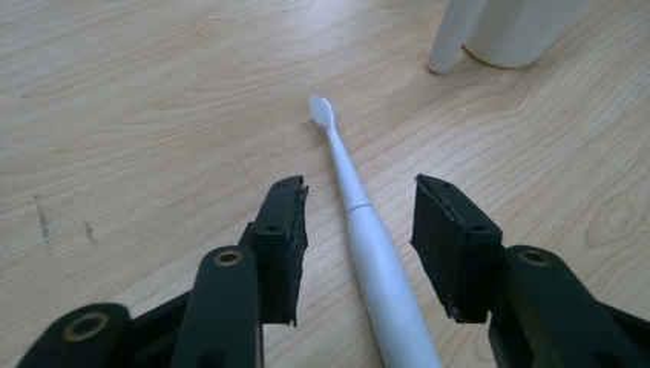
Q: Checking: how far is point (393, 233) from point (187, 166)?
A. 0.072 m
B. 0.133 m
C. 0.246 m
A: B. 0.133 m
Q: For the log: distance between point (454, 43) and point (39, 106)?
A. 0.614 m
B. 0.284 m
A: B. 0.284 m
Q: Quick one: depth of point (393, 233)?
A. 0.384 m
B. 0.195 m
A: B. 0.195 m
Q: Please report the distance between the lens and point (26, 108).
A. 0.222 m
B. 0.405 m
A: A. 0.222 m
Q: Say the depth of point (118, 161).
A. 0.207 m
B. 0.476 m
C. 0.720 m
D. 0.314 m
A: A. 0.207 m
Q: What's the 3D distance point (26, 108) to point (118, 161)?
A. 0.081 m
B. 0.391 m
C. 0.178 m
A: A. 0.081 m
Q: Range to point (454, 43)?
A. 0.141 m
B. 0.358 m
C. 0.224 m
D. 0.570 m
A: C. 0.224 m
